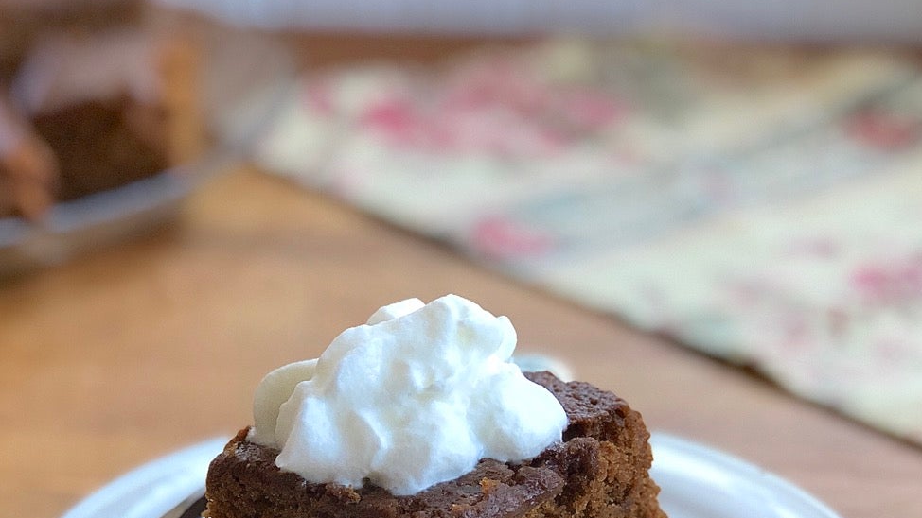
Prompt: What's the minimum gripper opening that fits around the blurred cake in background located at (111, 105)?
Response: around 0.062m

